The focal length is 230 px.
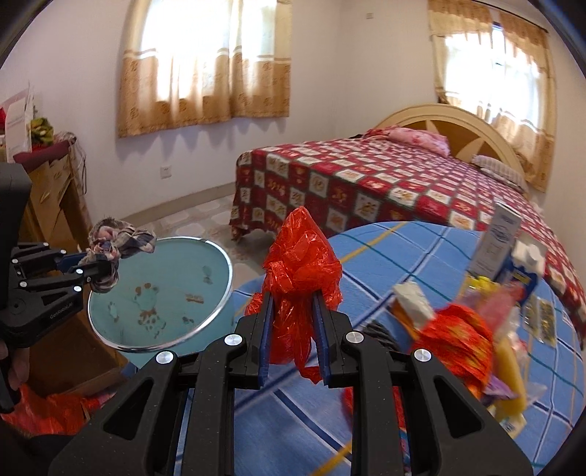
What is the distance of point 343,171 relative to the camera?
0.73 m

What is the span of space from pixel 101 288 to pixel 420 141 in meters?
2.24

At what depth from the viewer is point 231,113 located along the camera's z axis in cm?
158.2

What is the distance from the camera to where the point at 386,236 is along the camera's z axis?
0.35 m

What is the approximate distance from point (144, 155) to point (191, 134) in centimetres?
40.5

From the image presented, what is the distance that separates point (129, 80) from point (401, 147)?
2126 mm

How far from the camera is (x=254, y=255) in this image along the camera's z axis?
50.95 inches

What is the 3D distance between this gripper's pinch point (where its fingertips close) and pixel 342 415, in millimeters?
107

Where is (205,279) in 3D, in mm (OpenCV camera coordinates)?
(-148, 69, 376)

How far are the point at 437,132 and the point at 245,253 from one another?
7.443 ft

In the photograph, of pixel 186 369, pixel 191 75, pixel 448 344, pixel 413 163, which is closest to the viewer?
pixel 186 369

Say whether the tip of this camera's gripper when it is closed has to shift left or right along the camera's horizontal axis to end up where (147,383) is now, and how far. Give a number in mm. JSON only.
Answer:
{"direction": "left", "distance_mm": 44}

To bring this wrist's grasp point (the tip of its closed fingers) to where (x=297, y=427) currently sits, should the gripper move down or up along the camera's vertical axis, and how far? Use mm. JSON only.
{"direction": "down", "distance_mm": 101}

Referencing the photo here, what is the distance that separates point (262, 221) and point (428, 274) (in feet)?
3.10

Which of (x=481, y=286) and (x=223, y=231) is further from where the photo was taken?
(x=223, y=231)

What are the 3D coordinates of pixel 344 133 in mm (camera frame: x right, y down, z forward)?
(719, -1411, 2684)

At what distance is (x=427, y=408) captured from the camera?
38mm

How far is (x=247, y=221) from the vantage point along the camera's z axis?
1.20 metres

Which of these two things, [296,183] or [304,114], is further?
[304,114]

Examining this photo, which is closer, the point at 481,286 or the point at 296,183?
the point at 481,286

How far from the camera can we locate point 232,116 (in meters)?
1.60

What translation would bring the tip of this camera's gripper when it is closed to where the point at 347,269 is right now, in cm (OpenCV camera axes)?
(7.3, 0.1, 15.4)

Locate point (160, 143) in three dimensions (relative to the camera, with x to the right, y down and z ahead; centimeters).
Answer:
(-95.1, -71.5, 136.1)

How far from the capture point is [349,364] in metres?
0.06

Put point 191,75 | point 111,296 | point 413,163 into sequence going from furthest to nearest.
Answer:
point 191,75, point 413,163, point 111,296

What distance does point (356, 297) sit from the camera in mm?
245

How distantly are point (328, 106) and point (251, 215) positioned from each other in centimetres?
208.8
